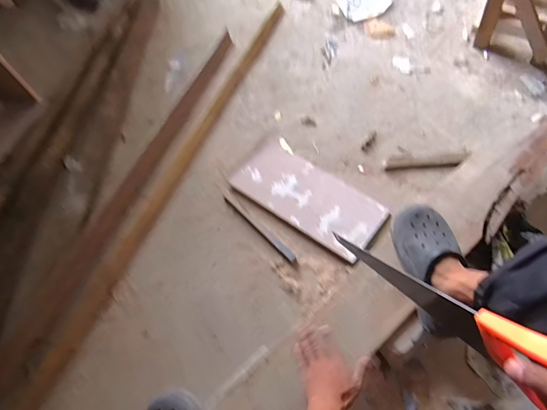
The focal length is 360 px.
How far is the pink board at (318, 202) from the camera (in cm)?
92.6
